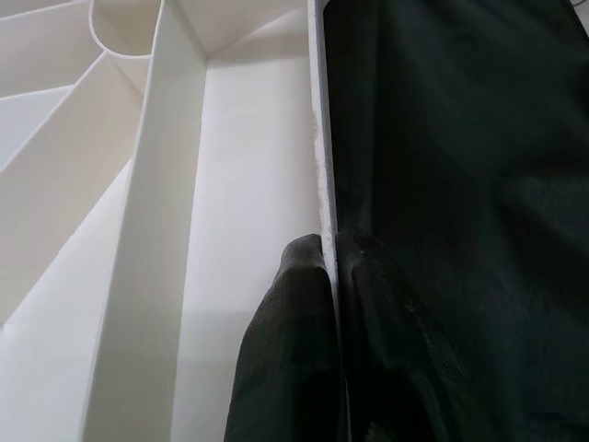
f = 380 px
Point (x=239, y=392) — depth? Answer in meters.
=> 0.062 m.
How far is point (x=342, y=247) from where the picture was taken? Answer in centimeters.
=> It's roughly 8.0 cm from the lens.
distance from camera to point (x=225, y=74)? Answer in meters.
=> That's 0.206 m.
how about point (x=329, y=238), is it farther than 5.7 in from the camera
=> nope
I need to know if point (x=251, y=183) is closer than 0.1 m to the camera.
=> nope
